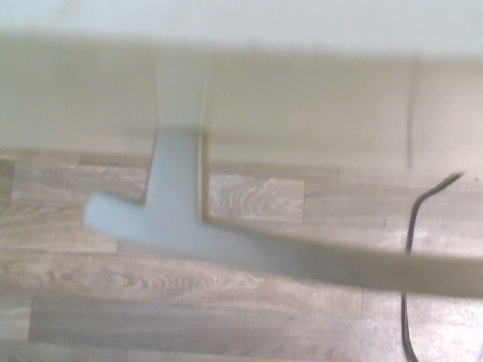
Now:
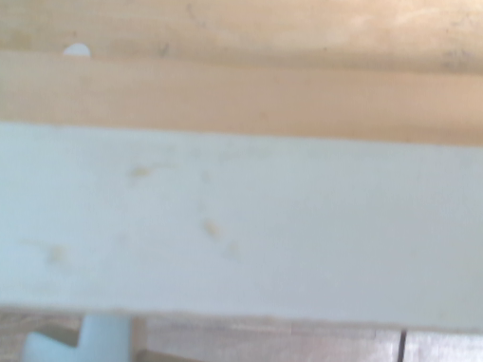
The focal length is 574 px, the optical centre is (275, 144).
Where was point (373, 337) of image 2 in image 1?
[382, 226]
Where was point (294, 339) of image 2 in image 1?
[305, 229]
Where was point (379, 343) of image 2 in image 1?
[388, 232]
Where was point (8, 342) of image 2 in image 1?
[23, 232]
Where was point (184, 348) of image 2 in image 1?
hidden
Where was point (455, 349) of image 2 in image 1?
[462, 237]
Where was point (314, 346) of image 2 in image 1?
[324, 235]
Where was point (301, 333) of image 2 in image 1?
[311, 223]
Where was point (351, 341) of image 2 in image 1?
[361, 230]
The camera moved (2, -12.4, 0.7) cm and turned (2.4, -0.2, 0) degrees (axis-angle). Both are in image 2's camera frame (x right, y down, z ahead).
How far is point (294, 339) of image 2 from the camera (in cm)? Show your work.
Match in image 1: (305, 229)
Lens distortion: small
Without the rotation = (305, 229) rotated by (-2.4, 0.2, 0) degrees = (307, 254)
Shift in y = 254 − 339 = -85 px
Pixels from centre = 254 − 144 = 110 px
Depth = (focal length × move down − pixels from centre × move ahead) / shift = (574 × (-12.4) − 110 × 0.7) / (-85) = (-7117.6 − 77) / (-85) = -7194.6 / (-85) = 84.6 cm
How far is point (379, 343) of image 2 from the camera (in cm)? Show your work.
Match in image 1: (388, 232)
Lens distortion: small
Without the rotation = (388, 232) rotated by (-2.4, 0.2, 0) degrees = (391, 257)
Shift in y = 257 − 343 = -86 px
Pixels from centre = 257 − 144 = 113 px
Depth = (focal length × move down − pixels from centre × move ahead) / shift = (574 × (-12.4) − 113 × 0.7) / (-86) = (-7117.6 − 79.1) / (-86) = -7196.7 / (-86) = 83.7 cm
